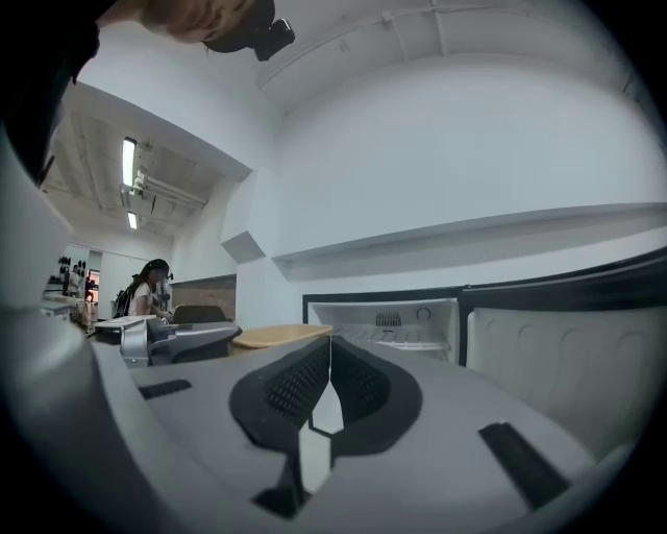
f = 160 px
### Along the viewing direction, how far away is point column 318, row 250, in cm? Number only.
86.4

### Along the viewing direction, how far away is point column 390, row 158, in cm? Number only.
67.5

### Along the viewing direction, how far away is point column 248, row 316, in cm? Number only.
99.5

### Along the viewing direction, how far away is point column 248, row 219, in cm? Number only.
87.8

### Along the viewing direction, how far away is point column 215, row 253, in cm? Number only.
158.6

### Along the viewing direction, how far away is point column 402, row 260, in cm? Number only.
73.6

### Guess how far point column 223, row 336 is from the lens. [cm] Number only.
15.4

